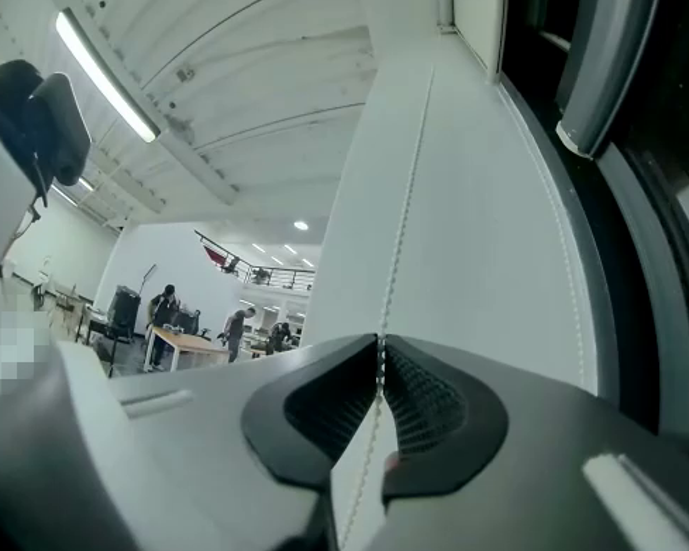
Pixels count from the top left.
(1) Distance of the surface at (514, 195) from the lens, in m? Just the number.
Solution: 0.142
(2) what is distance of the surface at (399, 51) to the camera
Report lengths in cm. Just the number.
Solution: 32.5
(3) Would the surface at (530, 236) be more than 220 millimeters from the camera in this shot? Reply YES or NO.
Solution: NO
